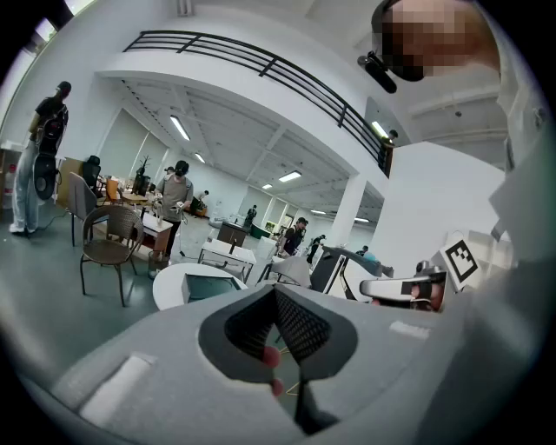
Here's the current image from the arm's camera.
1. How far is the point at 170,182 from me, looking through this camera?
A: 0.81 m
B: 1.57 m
B
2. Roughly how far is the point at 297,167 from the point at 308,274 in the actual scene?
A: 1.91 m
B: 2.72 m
B
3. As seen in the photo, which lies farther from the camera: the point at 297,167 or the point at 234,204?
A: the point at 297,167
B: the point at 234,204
B
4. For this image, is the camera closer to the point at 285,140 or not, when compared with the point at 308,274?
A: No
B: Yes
A
